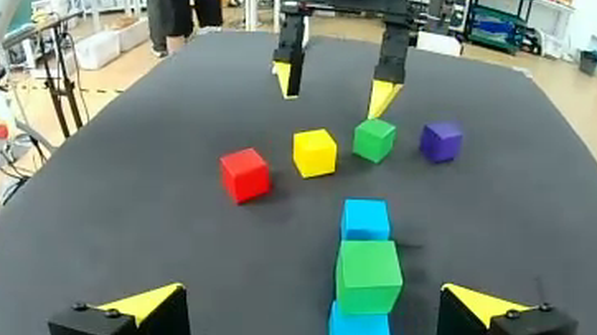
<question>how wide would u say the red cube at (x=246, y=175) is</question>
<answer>roughly 0.038 metres</answer>
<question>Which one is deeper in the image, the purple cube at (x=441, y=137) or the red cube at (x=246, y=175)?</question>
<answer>The purple cube, it's more distant.</answer>
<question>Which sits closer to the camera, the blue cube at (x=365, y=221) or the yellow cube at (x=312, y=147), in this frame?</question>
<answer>The blue cube is closer to the camera.</answer>
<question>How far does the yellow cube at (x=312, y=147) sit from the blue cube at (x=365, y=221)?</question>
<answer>That's roughly 0.096 metres.</answer>
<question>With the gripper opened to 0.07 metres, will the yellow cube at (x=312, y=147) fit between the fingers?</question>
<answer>yes</answer>
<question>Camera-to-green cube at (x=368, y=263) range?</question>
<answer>Around 0.173 metres.</answer>
